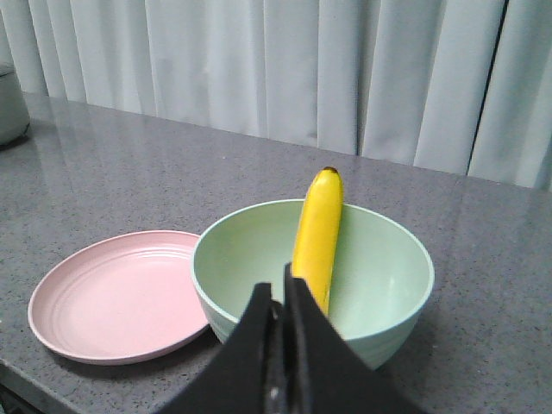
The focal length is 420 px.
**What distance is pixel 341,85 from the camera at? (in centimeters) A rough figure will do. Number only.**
78

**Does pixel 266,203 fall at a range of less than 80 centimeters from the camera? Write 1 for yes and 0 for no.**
1

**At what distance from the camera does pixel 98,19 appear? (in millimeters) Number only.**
1024

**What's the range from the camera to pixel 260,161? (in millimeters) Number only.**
796

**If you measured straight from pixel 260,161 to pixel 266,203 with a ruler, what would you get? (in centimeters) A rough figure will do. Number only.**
37

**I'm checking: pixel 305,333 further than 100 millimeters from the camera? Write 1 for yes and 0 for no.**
0

